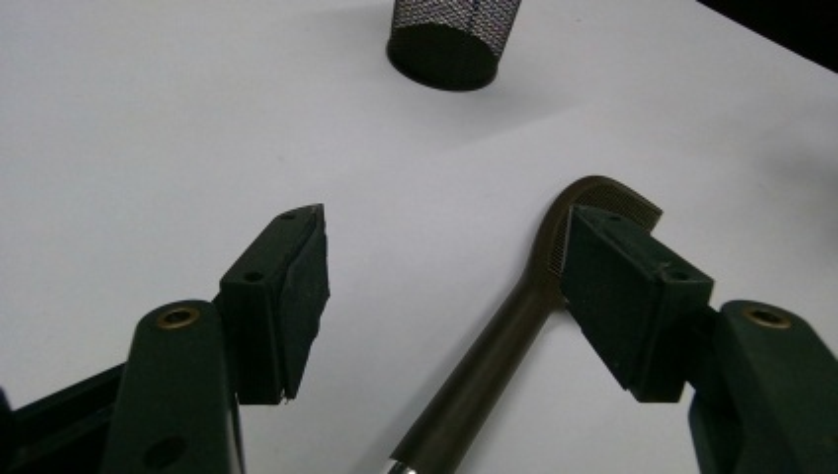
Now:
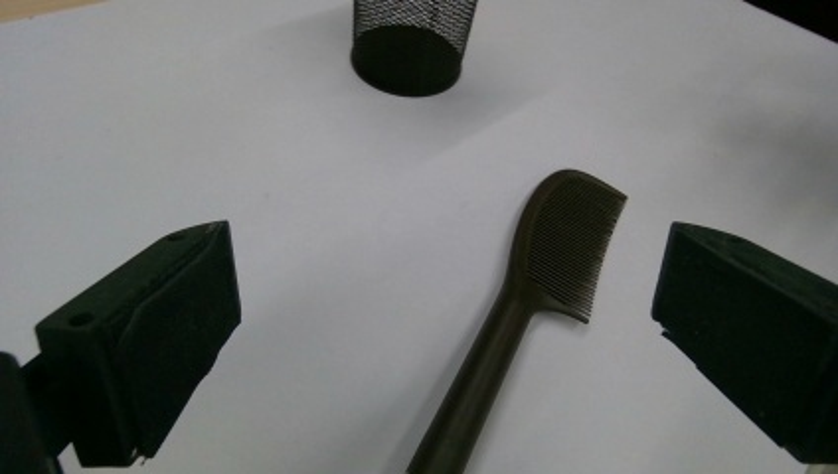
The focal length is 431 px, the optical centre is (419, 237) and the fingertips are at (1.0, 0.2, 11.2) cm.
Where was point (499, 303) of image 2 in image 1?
[515, 292]
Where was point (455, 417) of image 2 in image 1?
[456, 403]
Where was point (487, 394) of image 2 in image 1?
[493, 384]
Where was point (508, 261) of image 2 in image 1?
[530, 255]
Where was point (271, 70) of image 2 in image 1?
[305, 48]
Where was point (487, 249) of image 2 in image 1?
[507, 242]
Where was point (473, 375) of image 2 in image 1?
[480, 361]
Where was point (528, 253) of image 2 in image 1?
[552, 249]
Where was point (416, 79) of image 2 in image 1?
[450, 75]
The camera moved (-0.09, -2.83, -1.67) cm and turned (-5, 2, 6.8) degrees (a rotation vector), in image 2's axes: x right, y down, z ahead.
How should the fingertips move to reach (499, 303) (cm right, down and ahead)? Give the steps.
In image 1: (515, 292)
Lens distortion: small
Without the rotation = (515, 292) rotated by (5, -2, -6.8) degrees = (502, 243)
Disparity in y = 243 - 303 = -60 px
Pixels from centre = 243 - 237 = 6 px
Depth = (focal length * move down - pixels from centre * move ahead) / disparity = (431 * (-2.83) - 6 * (-1.67)) / (-60) = (-1219.73 - (-10.02)) / (-60) = -1209.71 / (-60) = 20.2 cm
Right of the camera = (x - centre x) * depth / focal length = (499 - 419) * 20.2 / 431 = 3.7 cm
Down from the camera = (y - centre y) * depth / focal length = (303 - 237) * 20.2 / 431 = 3.1 cm
Offset = (right, down, depth) - fingertips = (3.7, 3.1, 20.2) - (1.0, 0.2, 11.2) = (2.7, 2.9, 9.0) cm
If I closed now, would that point be between the fingertips? no
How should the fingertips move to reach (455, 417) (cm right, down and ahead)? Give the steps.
In image 1: (456, 403)
Lens distortion: small
Without the rotation = (456, 403) rotated by (5, -2, -6.8) degrees = (457, 356)
Disparity in y = 356 - 417 = -61 px
Pixels from centre = 356 - 237 = 119 px
Depth = (focal length * move down - pixels from centre * move ahead) / disparity = (431 * (-2.83) - 119 * (-1.67)) / (-61) = (-1219.73 - (-198.73)) / (-61) = -1021 / (-61) = 16.7 cm
Right of the camera = (x - centre x) * depth / focal length = (455 - 419) * 16.7 / 431 = 1.4 cm
Down from the camera = (y - centre y) * depth / focal length = (417 - 237) * 16.7 / 431 = 7.0 cm
Offset = (right, down, depth) - fingertips = (1.4, 7.0, 16.7) - (1.0, 0.2, 11.2) = (0.4, 6.8, 5.5) cm
If I closed now, would that point be between the fingertips? no
